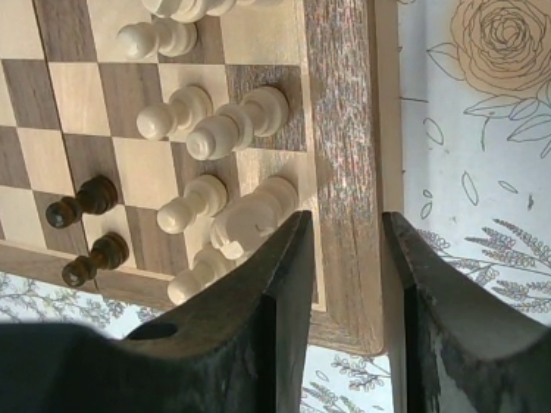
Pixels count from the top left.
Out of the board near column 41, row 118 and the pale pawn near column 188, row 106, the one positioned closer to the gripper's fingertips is the pale pawn.
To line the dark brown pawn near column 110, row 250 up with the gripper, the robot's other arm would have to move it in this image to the right.
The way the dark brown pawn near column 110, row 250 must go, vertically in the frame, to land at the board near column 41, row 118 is up.
